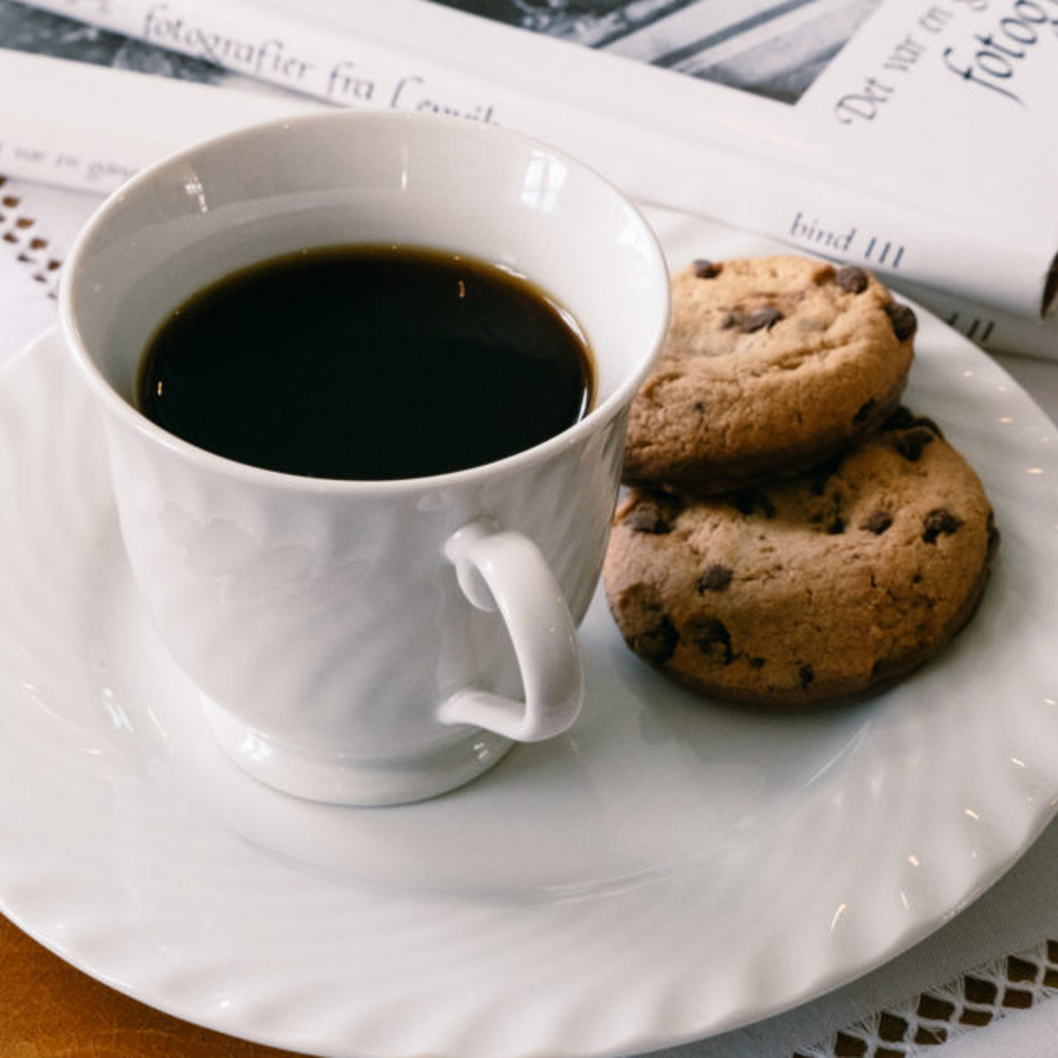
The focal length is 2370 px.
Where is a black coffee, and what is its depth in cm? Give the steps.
Position in the image: (368, 366)
Endpoints: (142, 369), (590, 363)
Apparent size = sqrt((590 - 142)**2 + (369 - 363)**2) = 448 px
Real size ~ 6.9 cm
Distance from the camera = focal length * real size / apparent size = 2370 * 6.9 / 448 = 36.5 cm
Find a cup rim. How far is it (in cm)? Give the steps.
Position in the image: (307, 479)
Endpoints: (59, 307), (661, 337)
Apparent size = sqrt((661 - 59)**2 + (337 - 307)**2) = 603 px
Real size ~ 8.2 cm
Distance from the camera = focal length * real size / apparent size = 2370 * 8.2 / 603 = 32.2 cm
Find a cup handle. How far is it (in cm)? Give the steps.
Position in the image: (528, 629)
Endpoints: (497, 531), (538, 742)
Apparent size = sqrt((538 - 497)**2 + (742 - 531)**2) = 215 px
Real size ~ 2.9 cm
Distance from the camera = focal length * real size / apparent size = 2370 * 2.9 / 215 = 32.0 cm
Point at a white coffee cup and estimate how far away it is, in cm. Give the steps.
Position in the image: (390, 561)
Endpoints: (354, 112), (384, 799)
Apparent size = sqrt((384 - 354)**2 + (799 - 112)**2) = 688 px
Real size ~ 9.9 cm
Distance from the camera = focal length * real size / apparent size = 2370 * 9.9 / 688 = 34.1 cm
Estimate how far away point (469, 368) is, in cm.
36.6
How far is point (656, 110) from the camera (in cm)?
46.9
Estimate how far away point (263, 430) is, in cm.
34.9
